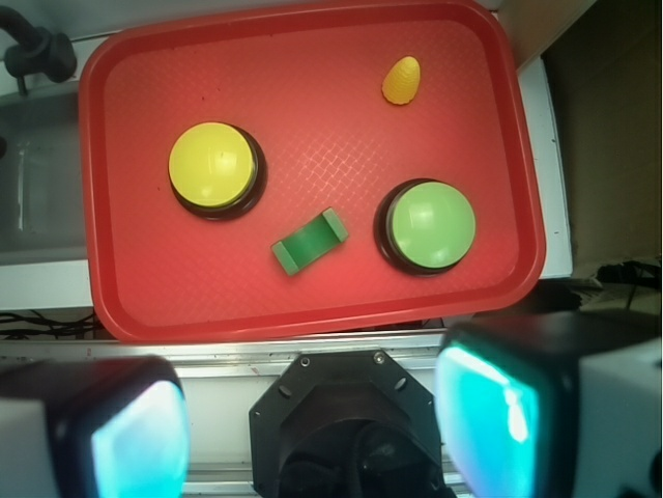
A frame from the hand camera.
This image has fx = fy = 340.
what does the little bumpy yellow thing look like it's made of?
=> it looks like it's made of plastic.
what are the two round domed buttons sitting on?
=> they're both sitting on a red tray.
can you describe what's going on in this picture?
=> a red tray holds a yellow domed button, a light green domed button, a green block with a curved cutout and a small bumpy yellow piece that looks like a toy corn cob. there's a grey basin with a dark faucet-like fixture to the left. dark gripper parts with glowing bluish-green surfaces show at the bottom.
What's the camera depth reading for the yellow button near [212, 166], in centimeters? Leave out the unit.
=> 27.9
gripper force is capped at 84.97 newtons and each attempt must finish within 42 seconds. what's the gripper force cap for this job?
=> the gripper force is capped at 84.97 newtons.
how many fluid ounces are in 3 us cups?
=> there are 24 us fluid ounces in 3 us cups.
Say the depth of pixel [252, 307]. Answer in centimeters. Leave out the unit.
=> 30.3
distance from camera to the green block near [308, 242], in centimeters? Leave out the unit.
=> 29.5
